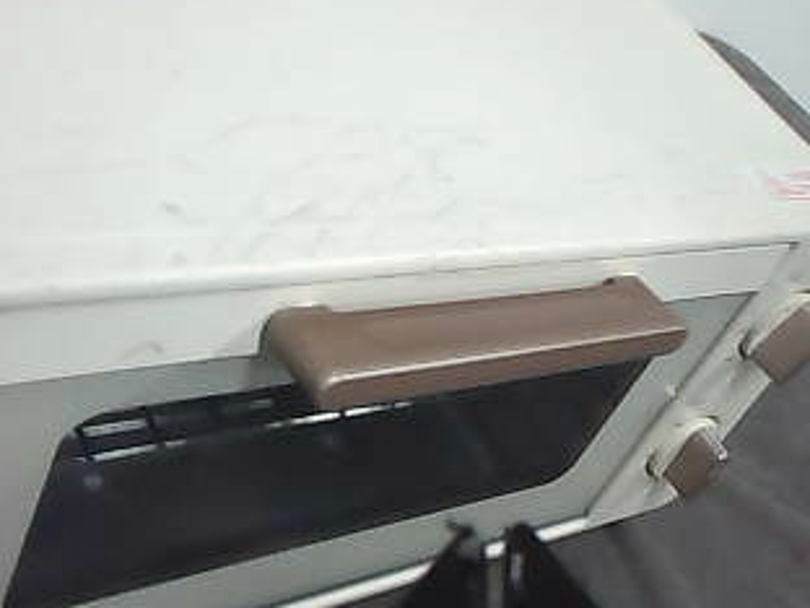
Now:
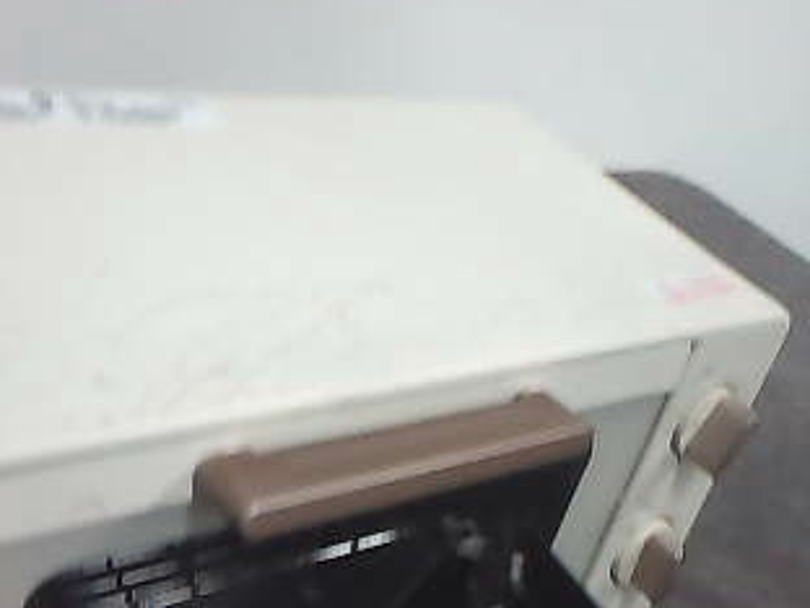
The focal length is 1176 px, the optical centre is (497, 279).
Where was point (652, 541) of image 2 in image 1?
[696, 437]
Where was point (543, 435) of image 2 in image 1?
[632, 328]
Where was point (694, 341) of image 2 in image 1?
[794, 242]
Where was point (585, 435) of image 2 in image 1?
[674, 333]
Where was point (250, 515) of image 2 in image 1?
[326, 383]
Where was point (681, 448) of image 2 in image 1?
[749, 349]
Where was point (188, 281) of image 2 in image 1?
[267, 100]
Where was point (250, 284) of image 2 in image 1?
[334, 113]
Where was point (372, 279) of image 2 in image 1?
[465, 125]
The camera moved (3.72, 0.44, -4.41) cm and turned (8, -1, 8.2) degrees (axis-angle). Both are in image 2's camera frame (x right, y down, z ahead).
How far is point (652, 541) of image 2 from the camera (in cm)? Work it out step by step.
Match in image 1: (696, 437)
Lens distortion: small
Without the rotation = (696, 437) rotated by (-8, 1, -8.2) degrees = (756, 576)
Disparity in x = 756 - 652 = 104 px
Pixels from centre = 756 - 497 = 259 px
Depth = (focal length * move right - pixels from centre * move ahead) / disparity = (1176 * 3.72 - 259 * (-4.41)) / 104 = (4374.72 - (-1142.19)) / 104 = 5516.91 / 104 = 53.0 cm
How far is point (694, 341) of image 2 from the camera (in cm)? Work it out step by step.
Match in image 1: (794, 242)
Lens distortion: small
Without the rotation = (794, 242) rotated by (-8, 1, -8.2) degrees = (820, 362)
Disparity in x = 820 - 694 = 126 px
Pixels from centre = 820 - 497 = 323 px
Depth = (focal length * move right - pixels from centre * move ahead) / disparity = (1176 * 3.72 - 323 * (-4.41)) / 126 = (4374.72 - (-1424.43)) / 126 = 5799.15 / 126 = 46.0 cm
